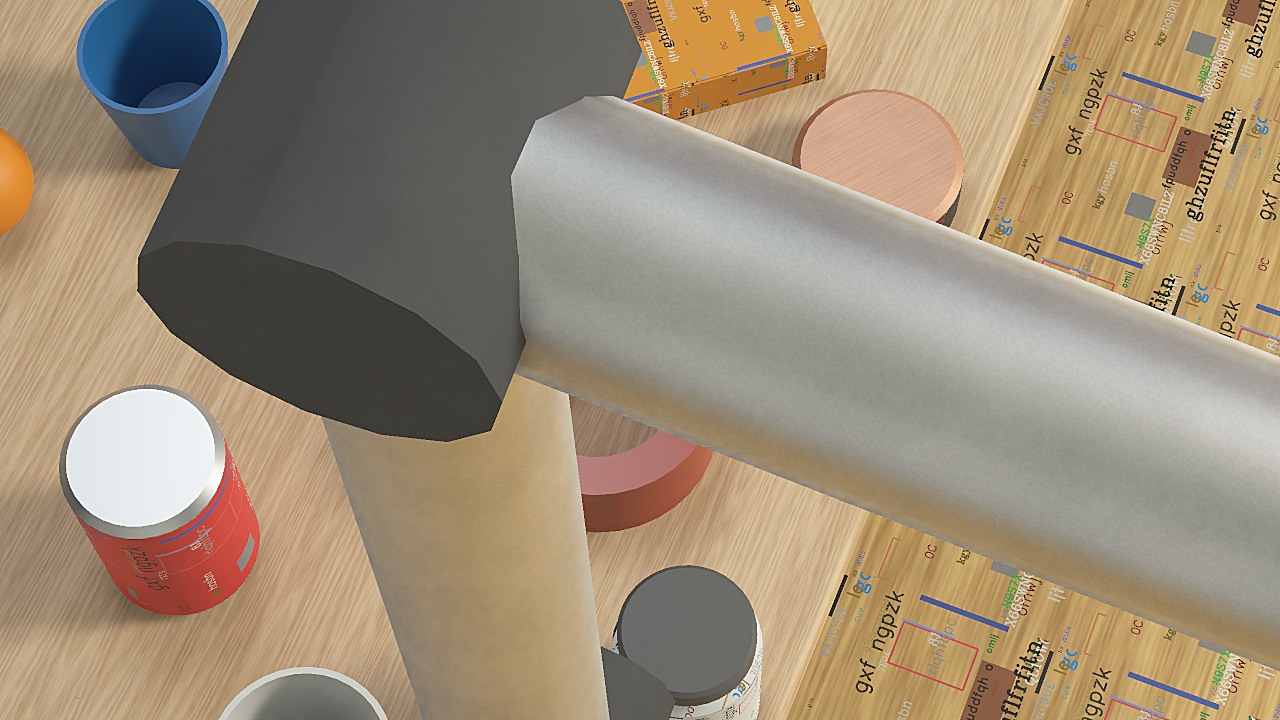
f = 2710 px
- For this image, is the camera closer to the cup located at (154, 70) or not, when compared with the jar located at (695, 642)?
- no
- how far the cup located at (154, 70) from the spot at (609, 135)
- 0.84 m
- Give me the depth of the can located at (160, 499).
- 1.19 m
